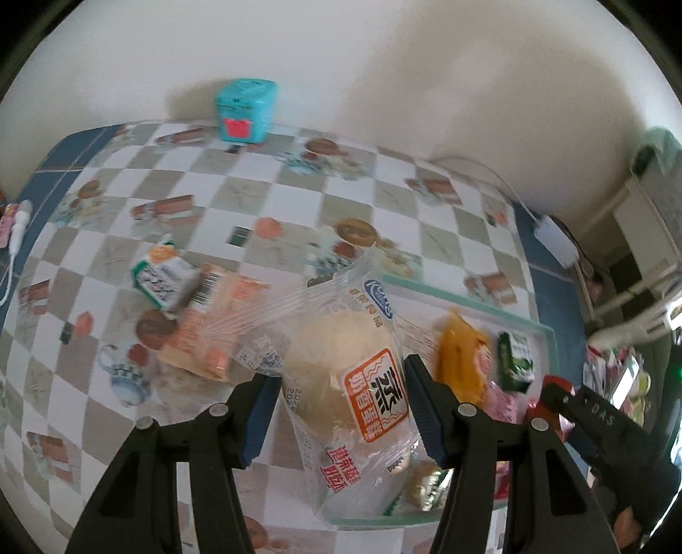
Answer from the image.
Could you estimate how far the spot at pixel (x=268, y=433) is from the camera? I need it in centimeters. 19.3 centimeters
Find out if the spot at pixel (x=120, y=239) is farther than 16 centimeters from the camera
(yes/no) Yes
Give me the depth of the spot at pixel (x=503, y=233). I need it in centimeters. 38.4 centimeters
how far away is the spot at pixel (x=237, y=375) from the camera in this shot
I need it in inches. 8.2 inches
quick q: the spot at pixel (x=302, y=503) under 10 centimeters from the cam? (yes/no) No
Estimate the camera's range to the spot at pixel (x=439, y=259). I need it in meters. 0.316 meters
